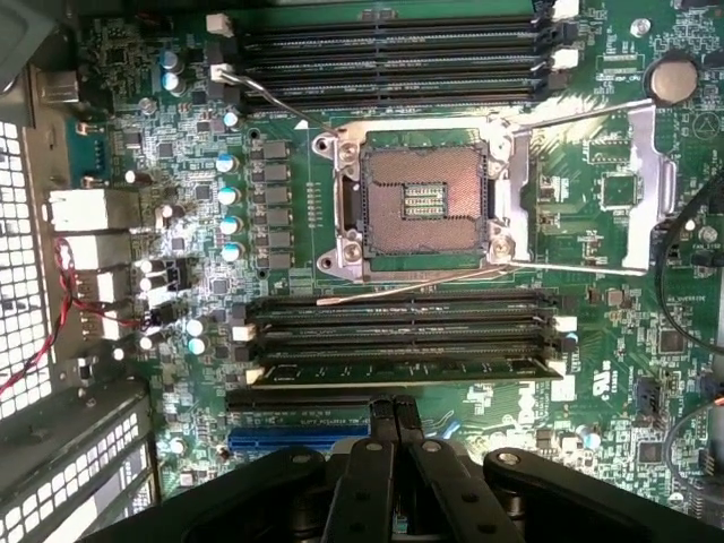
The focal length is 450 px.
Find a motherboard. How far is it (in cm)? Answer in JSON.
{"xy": [441, 236], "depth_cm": 21.0}
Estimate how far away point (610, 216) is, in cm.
20.8
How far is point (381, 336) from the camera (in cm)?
21.7
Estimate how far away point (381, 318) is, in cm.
21.5
